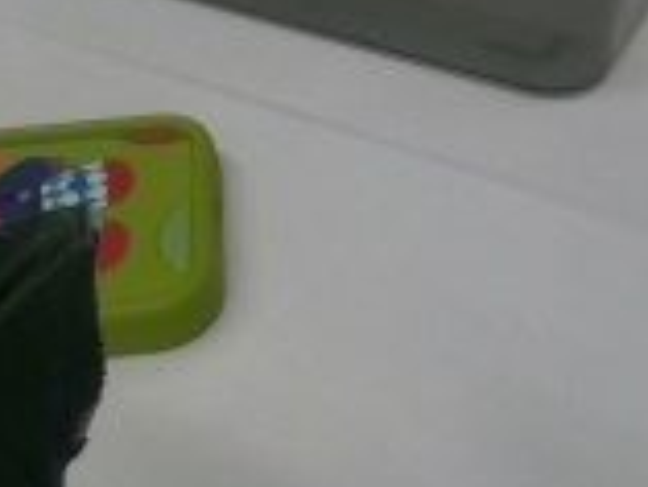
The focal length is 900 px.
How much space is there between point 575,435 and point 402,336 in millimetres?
44

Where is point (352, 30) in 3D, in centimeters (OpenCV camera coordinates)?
(1.0, -6.9, 28.7)

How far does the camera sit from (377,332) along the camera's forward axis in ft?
0.67

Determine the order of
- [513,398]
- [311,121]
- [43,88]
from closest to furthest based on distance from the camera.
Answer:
1. [513,398]
2. [311,121]
3. [43,88]

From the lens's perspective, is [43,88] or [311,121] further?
[43,88]

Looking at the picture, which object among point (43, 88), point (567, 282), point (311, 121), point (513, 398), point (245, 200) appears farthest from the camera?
point (43, 88)

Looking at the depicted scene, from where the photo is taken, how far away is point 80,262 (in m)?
0.09

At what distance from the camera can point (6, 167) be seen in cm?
23.8

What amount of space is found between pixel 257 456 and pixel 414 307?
5.1cm

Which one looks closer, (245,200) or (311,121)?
(245,200)

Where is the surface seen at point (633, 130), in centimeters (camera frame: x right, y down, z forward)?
(9.0, -3.3, 25.4)

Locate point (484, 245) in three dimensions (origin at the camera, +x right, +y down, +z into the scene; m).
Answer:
(0.040, 0.000, 0.223)

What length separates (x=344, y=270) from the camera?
21.9 centimetres

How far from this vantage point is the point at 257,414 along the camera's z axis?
7.48 inches

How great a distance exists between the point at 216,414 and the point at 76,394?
0.11 meters

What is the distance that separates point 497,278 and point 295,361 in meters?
0.05

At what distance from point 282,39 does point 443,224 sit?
104 mm

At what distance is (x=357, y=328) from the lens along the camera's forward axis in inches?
8.11

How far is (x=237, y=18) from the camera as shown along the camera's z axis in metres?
0.31

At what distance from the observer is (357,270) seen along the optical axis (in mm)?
219

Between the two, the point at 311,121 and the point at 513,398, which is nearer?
the point at 513,398

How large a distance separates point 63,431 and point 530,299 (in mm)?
144

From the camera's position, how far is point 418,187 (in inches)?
9.44
